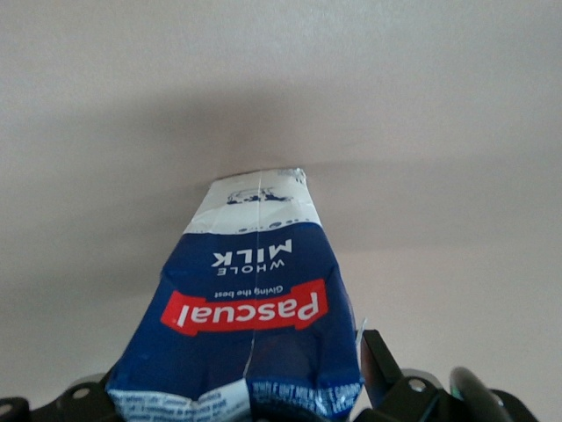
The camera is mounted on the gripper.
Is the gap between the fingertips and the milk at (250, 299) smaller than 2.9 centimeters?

no

